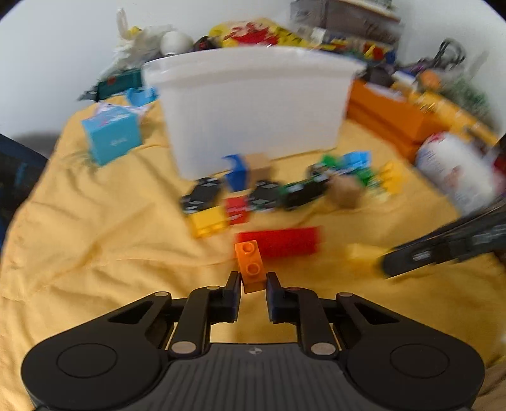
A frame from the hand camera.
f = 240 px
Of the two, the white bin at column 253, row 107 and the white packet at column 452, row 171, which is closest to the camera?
The closer one is the white bin.

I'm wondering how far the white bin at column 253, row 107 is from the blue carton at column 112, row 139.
About 21.2 centimetres, straight-line.

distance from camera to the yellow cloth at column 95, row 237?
Around 19.6 centimetres.

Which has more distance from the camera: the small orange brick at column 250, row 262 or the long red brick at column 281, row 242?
The long red brick is further away.

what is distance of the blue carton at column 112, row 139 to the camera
About 28.4 centimetres from the camera.

